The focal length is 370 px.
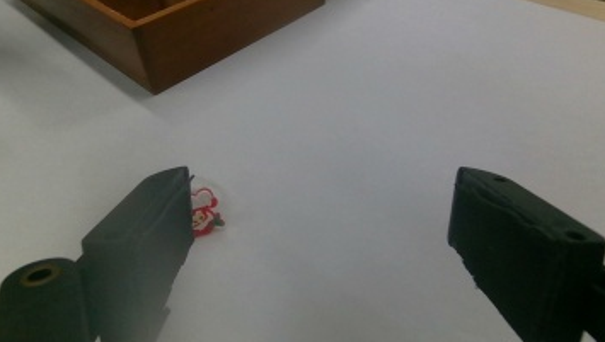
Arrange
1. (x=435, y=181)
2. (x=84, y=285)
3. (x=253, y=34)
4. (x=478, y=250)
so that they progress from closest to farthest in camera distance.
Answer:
1. (x=84, y=285)
2. (x=478, y=250)
3. (x=435, y=181)
4. (x=253, y=34)

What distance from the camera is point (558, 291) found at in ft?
0.220

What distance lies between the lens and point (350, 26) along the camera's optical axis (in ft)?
1.053

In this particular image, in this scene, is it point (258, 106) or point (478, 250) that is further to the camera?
point (258, 106)

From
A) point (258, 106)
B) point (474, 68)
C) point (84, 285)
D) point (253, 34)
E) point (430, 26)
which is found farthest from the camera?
point (430, 26)

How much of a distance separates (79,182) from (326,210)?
0.139m

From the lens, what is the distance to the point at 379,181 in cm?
20.4

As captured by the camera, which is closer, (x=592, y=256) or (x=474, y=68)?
(x=592, y=256)

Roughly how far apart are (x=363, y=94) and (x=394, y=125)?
0.118 feet

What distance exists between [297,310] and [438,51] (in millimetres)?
231

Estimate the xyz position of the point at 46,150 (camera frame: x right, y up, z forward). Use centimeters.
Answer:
(-15.7, 1.3, 21.9)

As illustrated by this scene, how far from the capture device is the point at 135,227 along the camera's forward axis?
6.7cm

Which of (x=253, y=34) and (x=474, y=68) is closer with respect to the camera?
(x=474, y=68)

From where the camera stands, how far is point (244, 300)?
0.523 ft

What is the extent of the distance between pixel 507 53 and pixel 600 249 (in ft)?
0.886

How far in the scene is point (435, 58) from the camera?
0.286 m

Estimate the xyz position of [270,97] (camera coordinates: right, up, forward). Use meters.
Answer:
(-0.022, 0.051, 0.254)

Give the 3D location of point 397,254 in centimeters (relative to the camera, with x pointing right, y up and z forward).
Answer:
(4.4, -3.9, 17.4)

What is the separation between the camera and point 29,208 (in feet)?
0.625

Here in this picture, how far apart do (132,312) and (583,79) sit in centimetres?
31.7

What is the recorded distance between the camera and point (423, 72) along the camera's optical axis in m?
0.274

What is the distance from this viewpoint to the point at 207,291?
0.162 metres

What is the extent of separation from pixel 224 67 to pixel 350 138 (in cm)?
12.0
